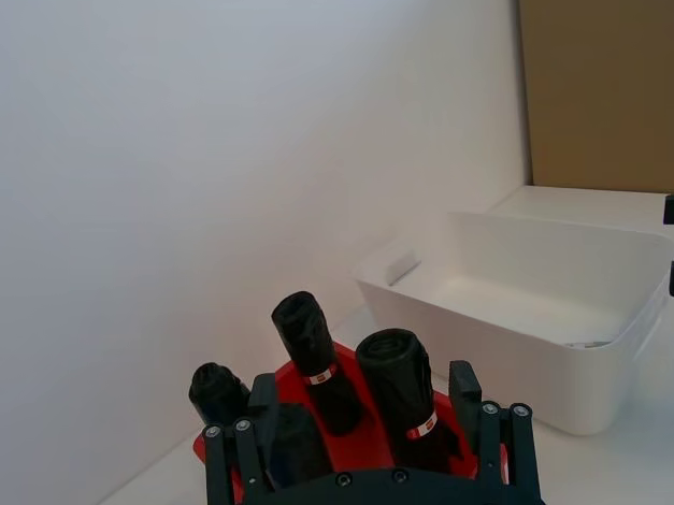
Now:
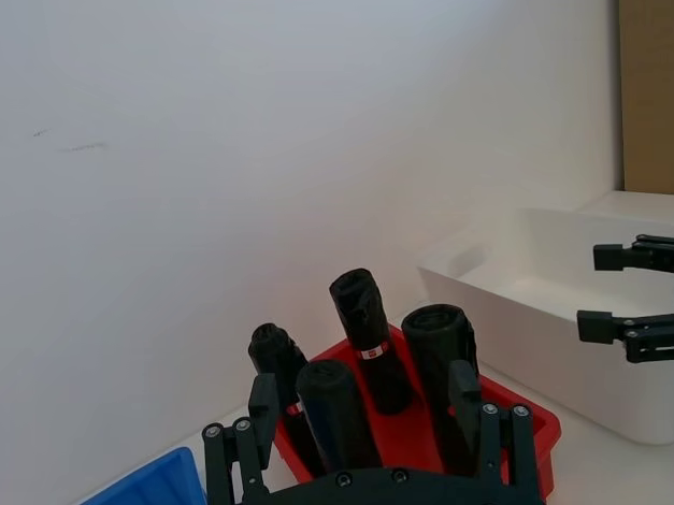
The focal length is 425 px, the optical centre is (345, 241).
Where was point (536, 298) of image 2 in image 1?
[468, 297]
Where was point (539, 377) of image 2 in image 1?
[482, 381]
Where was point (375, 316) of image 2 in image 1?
[322, 340]
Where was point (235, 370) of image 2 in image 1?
[171, 407]
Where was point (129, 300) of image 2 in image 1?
[38, 349]
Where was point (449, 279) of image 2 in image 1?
[390, 292]
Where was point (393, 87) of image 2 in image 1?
[319, 96]
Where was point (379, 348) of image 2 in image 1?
[328, 372]
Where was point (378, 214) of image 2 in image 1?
[311, 226]
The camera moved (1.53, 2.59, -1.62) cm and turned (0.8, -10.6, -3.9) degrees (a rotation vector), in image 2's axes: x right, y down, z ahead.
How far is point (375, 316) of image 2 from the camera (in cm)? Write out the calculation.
Match in image 1: (322, 340)
Lens distortion: small
Corrected for the turn = (322, 340) rotated by (-0.8, 10.6, 3.9) degrees = (394, 348)
Parallax in y = 348 - 316 = 32 px
Pixels from centre = 348 - 241 = 107 px
Depth = (focal length * move down - pixels from centre * move ahead) / parallax = (425 * 2.59 - 107 * (-1.62)) / 32 = (1100.75 - (-173.34)) / 32 = 1274.09 / 32 = 39.8 cm
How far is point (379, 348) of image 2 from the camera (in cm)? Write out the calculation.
Match in image 1: (328, 372)
Lens distortion: small
Corrected for the turn = (328, 372) rotated by (-0.8, 10.6, 3.9) degrees = (398, 381)
Parallax in y = 381 - 348 = 33 px
Pixels from centre = 381 - 241 = 140 px
Depth = (focal length * move down - pixels from centre * move ahead) / parallax = (425 * 2.59 - 140 * (-1.62)) / 33 = (1100.75 - (-226.8)) / 33 = 1327.55 / 33 = 40.2 cm
